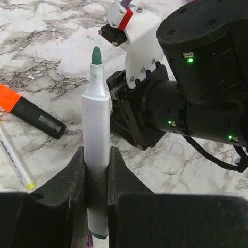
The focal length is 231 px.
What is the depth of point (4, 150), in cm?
29.6
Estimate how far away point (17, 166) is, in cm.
29.2
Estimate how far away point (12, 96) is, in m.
0.302
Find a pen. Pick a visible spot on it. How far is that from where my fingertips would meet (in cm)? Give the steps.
Where the fingertips would meet: at (99, 152), depth ≈ 14.9 cm
Pen: at (96, 120), depth ≈ 10.2 cm
Ahead = object depth − fingertip depth = 10.2 − 14.9 = -4.7 cm
Right of the fingertips ≈ 0.1 cm
Down from the fingertips ≈ -2.0 cm
Distance = √(ahead² + right² + down²) = √((-4.7)² + 0.1² + (-2.0)²) = 5.1 cm
